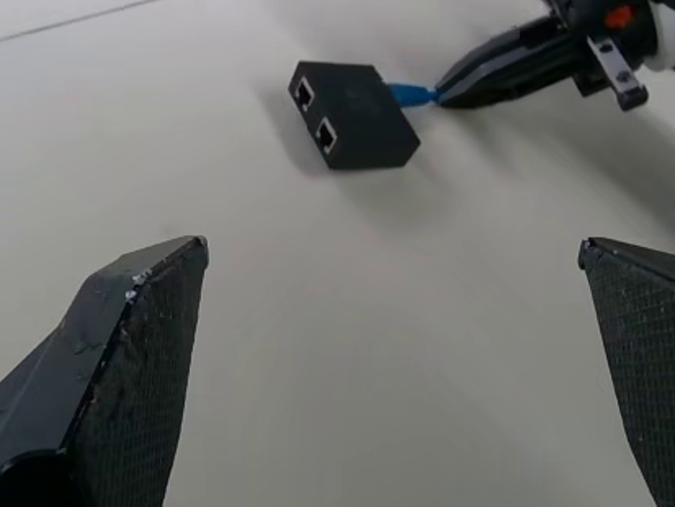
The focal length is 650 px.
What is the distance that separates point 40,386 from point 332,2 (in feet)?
1.061

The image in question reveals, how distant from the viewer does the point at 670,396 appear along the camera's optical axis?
0.251 ft

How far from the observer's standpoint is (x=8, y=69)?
10.49 inches

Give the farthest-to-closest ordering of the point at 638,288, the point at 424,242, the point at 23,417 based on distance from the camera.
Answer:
the point at 424,242 > the point at 638,288 > the point at 23,417

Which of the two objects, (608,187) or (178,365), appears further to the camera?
(608,187)

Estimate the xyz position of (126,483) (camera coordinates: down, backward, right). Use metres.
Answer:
(0.024, -0.069, -0.022)

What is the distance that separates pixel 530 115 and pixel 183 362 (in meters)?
0.289

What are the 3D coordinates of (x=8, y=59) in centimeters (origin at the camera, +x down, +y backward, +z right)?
(-8.3, -26.9, -14.1)

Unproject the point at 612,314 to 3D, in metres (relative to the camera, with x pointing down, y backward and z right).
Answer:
(0.009, -0.094, 0.040)

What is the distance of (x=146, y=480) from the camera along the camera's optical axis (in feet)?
0.244

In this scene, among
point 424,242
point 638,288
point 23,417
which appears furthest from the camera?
point 424,242

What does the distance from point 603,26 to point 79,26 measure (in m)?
0.242

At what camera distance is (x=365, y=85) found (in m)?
0.294

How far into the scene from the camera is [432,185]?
11.48 inches

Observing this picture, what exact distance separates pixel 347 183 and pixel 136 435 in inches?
8.43

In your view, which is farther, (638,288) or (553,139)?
(553,139)

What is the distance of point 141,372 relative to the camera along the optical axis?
0.072 metres

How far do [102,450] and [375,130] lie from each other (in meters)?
0.233

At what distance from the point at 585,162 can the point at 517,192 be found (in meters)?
0.053

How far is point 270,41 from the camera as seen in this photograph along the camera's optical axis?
0.316m

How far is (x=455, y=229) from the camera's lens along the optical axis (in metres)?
0.280

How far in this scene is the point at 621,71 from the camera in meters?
0.283
